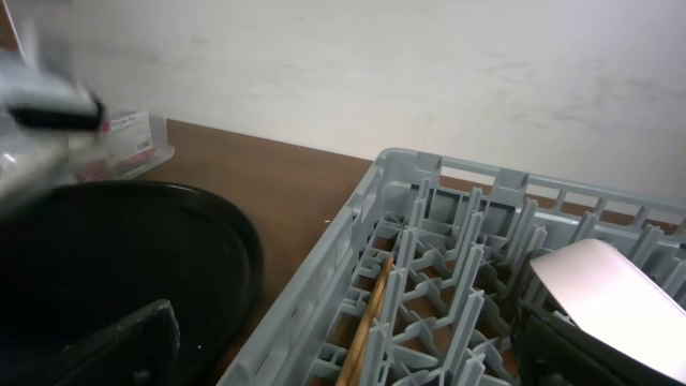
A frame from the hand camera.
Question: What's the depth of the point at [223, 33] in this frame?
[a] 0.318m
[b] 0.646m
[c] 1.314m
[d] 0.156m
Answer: b

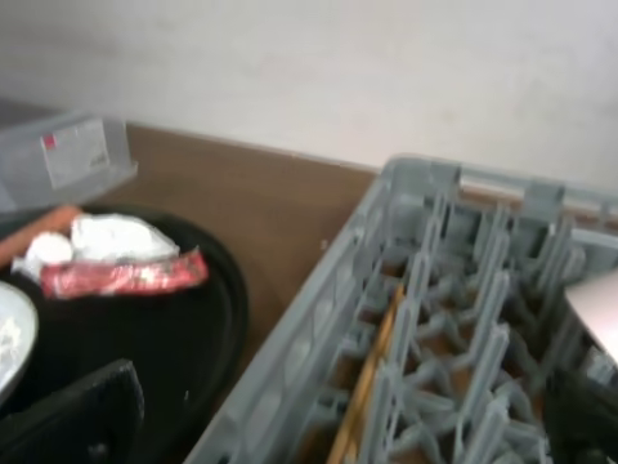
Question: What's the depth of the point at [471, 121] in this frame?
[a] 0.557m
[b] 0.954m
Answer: a

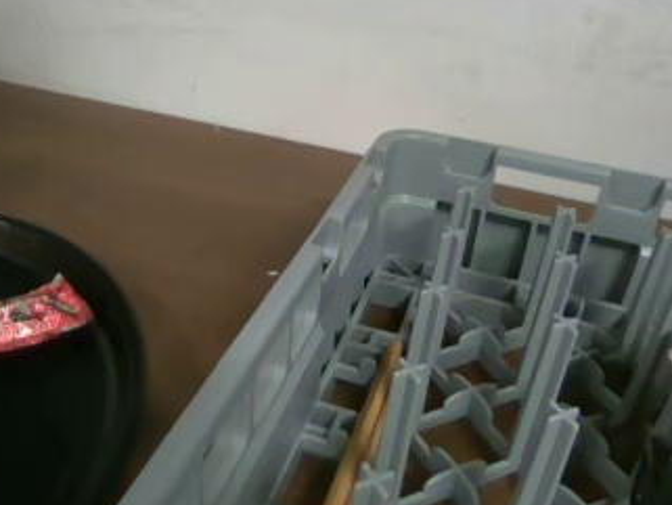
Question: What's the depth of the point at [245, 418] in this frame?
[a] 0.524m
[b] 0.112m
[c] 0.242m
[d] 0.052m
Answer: c

